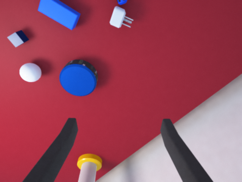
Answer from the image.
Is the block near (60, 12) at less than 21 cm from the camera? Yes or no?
No
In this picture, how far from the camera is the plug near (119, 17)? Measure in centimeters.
27.2 cm
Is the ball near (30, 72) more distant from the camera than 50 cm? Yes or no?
No
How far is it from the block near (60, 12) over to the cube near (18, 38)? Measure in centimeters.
10.7 cm
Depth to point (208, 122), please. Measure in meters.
0.444 m
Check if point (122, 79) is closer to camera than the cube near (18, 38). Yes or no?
No
